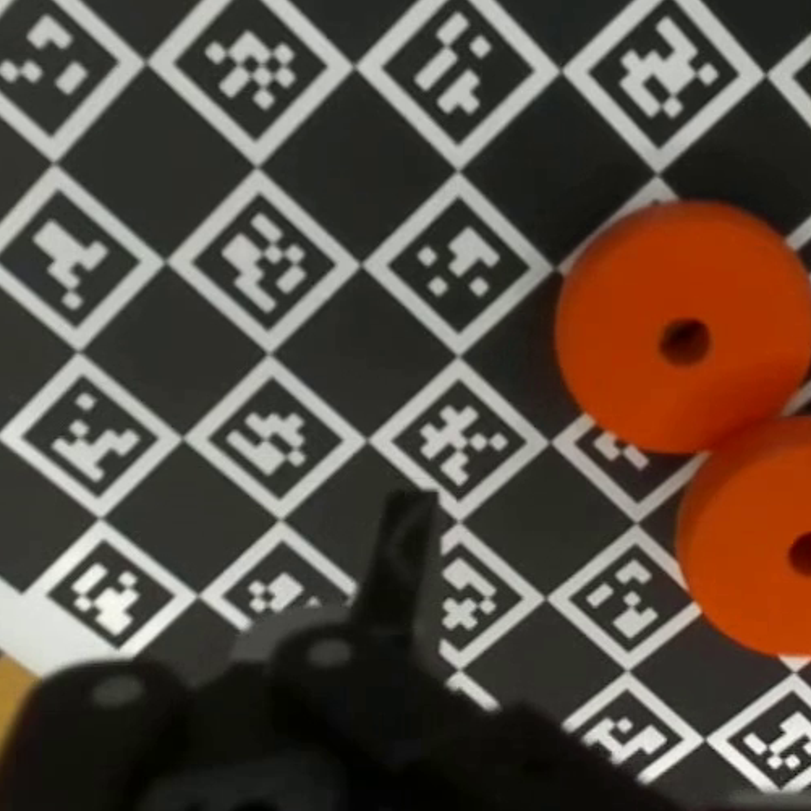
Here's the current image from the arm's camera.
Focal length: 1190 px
depth of the checkered board at <149, 89> - 16.3 cm
point-to-point distance the checkered board at <149, 89>–the round orange block at <688, 319> - 8.2 cm
the round orange block at <688, 319> grasp width - 3.7 cm
camera range to the round orange block at <688, 319> - 17.4 cm
